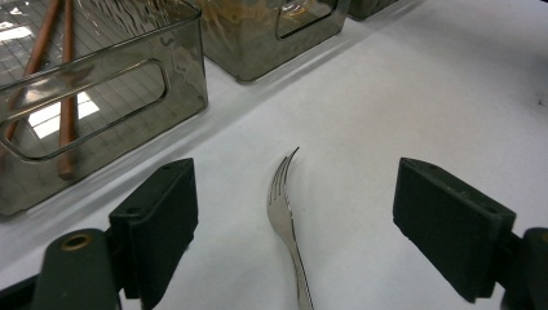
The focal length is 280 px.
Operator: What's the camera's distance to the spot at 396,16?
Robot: Looks like 350 millimeters.
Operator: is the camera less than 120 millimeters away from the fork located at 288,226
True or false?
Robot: False
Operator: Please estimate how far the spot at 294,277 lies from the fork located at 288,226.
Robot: It's about 29 millimeters.
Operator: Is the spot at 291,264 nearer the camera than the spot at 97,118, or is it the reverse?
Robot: That's the spot at 291,264.
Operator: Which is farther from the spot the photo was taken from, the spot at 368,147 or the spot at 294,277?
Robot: That would be the spot at 368,147.
